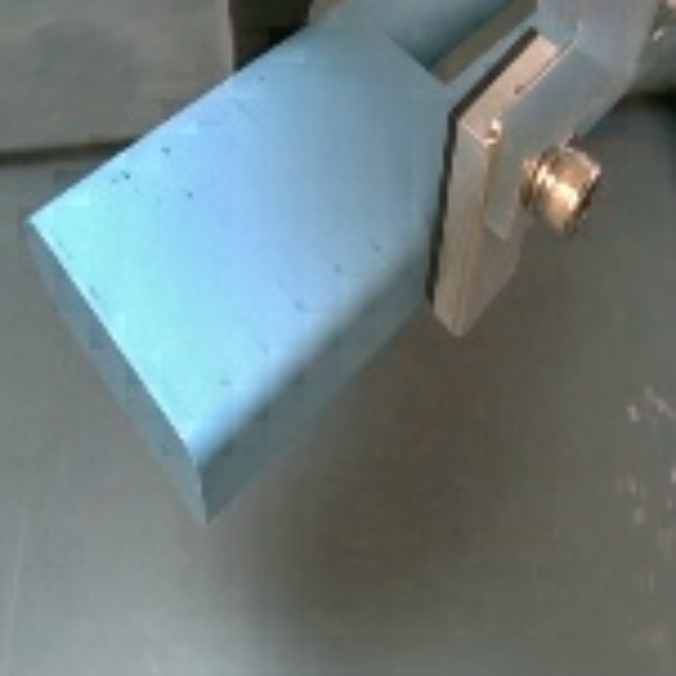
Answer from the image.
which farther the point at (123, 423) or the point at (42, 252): the point at (123, 423)
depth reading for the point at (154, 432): 11.6 centimetres
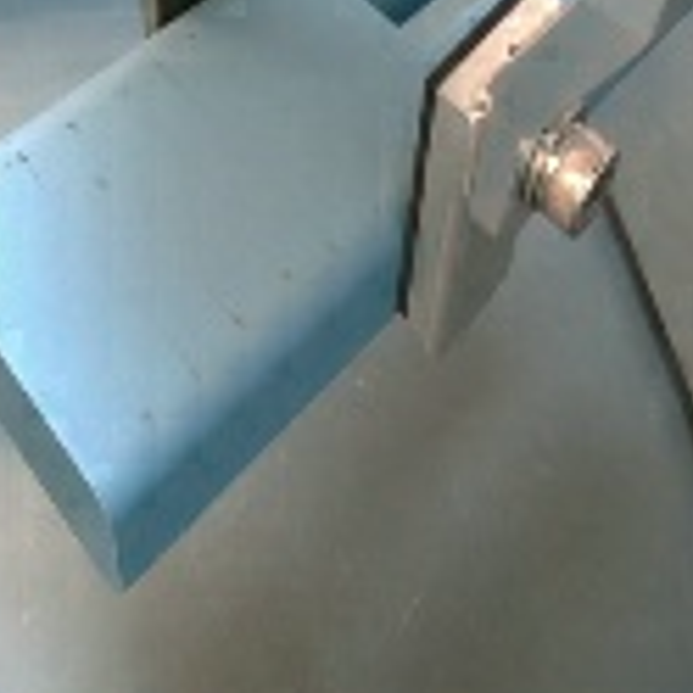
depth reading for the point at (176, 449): 11.2 centimetres
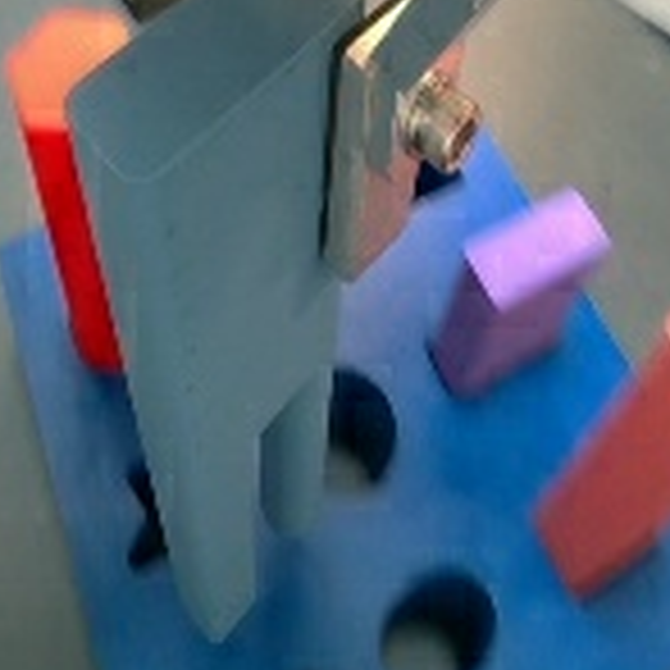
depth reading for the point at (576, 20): 47.4 centimetres
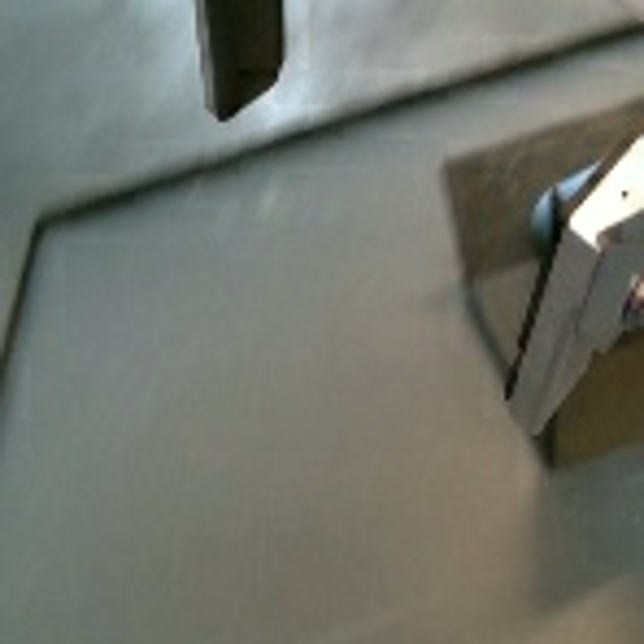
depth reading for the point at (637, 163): 10.0 centimetres
